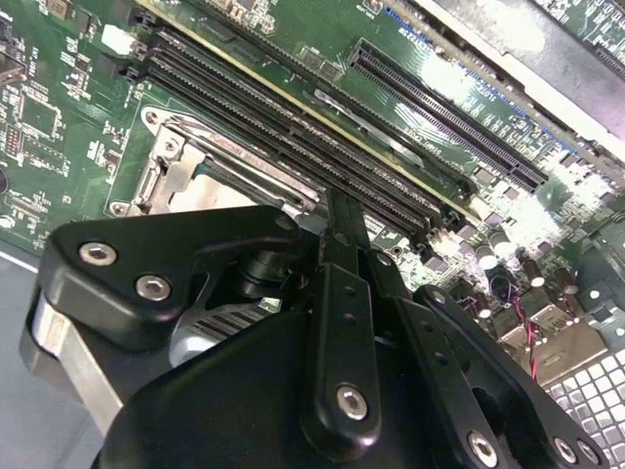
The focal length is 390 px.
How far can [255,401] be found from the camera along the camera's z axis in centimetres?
6.5

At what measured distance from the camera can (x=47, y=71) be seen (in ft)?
0.53

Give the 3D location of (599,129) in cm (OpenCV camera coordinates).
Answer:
(6.0, -2.1, 8.0)

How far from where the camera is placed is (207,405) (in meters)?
0.06

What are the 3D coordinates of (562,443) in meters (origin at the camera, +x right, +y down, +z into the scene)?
(0.053, 0.045, 0.081)

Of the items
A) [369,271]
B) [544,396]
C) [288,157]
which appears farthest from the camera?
[288,157]

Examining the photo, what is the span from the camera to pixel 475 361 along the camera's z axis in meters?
0.10

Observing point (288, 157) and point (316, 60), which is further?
point (288, 157)

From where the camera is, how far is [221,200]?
0.18 metres

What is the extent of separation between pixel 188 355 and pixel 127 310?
184 mm

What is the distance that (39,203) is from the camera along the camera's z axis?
7.88 inches

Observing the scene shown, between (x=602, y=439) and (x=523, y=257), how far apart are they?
0.08 m

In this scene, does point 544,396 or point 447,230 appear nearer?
point 544,396

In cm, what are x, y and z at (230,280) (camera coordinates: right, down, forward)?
(-2.3, 1.4, 11.0)

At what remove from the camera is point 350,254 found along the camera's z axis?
0.400 ft

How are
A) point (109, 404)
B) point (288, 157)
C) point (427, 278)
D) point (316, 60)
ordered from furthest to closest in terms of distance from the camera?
point (427, 278) > point (288, 157) > point (316, 60) > point (109, 404)

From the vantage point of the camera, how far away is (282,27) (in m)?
0.14

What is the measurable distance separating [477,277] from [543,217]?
0.04 meters

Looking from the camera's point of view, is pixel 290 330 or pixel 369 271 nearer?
pixel 290 330

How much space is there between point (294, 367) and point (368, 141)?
4.13 inches

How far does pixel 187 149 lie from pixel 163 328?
0.11m

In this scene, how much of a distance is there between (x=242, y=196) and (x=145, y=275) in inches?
4.00

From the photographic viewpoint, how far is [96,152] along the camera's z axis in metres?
0.18
